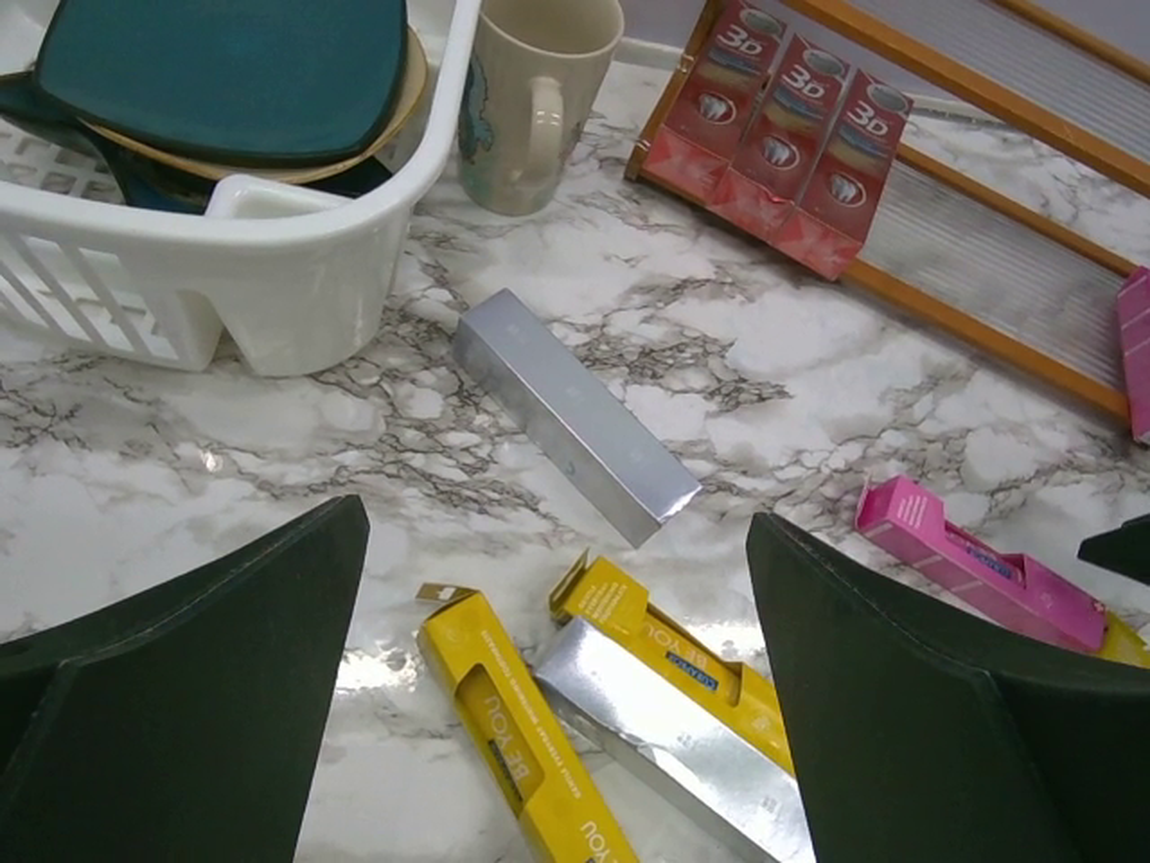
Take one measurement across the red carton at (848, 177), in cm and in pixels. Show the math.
True span ≈ 5.3 cm
Edges: (818, 162), (881, 193)
Span in the image = sqrt((881 - 818)^2 + (193 - 162)^2) = 70 px
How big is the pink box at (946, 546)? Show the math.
True span ≈ 17.0 cm
Edges: (863, 493), (1100, 645)
Span in the image = sqrt((1100 - 863)^2 + (645 - 493)^2) = 282 px
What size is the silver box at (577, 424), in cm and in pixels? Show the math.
True span ≈ 16.5 cm
Edges: (468, 313), (669, 517)
Span in the image = sqrt((669 - 468)^2 + (517 - 313)^2) = 286 px
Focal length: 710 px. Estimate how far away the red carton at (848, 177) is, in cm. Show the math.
Depth = focal length * true span / span in the image = 710 * 5.3 / 70 = 53.8 cm
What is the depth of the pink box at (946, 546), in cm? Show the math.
Depth = focal length * true span / span in the image = 710 * 17.0 / 282 = 42.8 cm
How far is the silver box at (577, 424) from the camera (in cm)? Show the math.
Depth = focal length * true span / span in the image = 710 * 16.5 / 286 = 41.0 cm
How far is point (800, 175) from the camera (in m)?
0.51
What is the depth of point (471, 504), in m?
0.41
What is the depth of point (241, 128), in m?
0.38
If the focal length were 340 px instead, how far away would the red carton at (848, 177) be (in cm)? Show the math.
Depth = focal length * true span / span in the image = 340 * 5.3 / 70 = 25.7 cm
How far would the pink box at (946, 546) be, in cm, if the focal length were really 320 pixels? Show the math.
Depth = focal length * true span / span in the image = 320 * 17.0 / 282 = 19.3 cm
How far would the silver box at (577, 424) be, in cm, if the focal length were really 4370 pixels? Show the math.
Depth = focal length * true span / span in the image = 4370 * 16.5 / 286 = 252.1 cm
